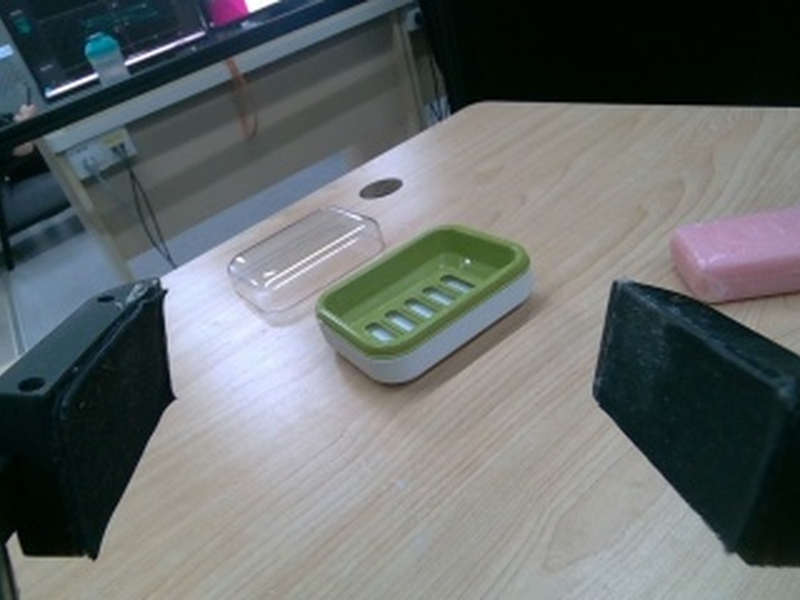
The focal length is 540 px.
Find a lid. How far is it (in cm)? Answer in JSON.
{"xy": [303, 256], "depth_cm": 48.6}
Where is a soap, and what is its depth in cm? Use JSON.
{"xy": [768, 251], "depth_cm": 29.1}
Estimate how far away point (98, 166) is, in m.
1.531
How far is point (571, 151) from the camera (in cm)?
52.0
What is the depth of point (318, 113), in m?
1.721
